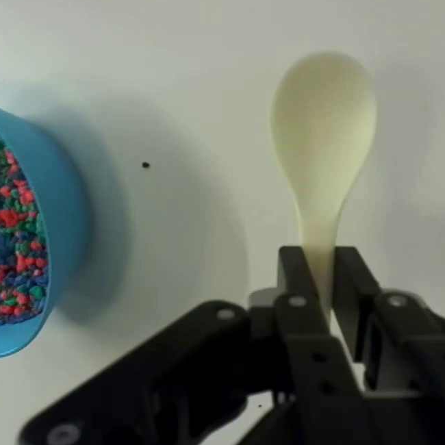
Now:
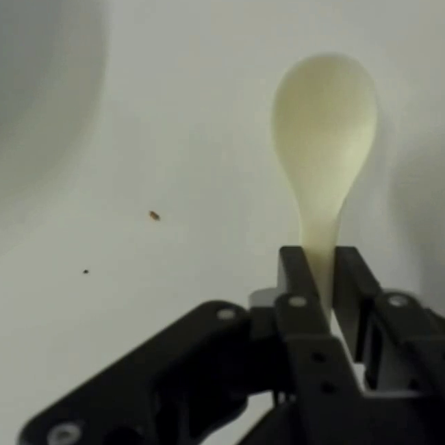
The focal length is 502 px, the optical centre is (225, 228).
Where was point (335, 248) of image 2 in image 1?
on the gripper
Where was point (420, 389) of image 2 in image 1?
on the gripper
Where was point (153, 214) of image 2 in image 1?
hidden
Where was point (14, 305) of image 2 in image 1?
hidden
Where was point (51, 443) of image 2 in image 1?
on the gripper
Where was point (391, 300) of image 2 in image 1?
on the gripper
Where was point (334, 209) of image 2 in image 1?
moved
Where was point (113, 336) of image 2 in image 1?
out of view
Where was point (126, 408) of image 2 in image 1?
on the gripper
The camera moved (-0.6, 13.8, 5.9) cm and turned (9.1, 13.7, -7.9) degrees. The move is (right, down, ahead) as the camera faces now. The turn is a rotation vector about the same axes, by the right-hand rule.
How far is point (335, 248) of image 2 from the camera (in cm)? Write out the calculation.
In image 1: it moves with the camera, so can't triangulate
Depth ≈ 16.6 cm
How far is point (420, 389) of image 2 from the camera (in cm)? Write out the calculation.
In image 1: it moves with the camera, so can't triangulate
Depth ≈ 9.6 cm
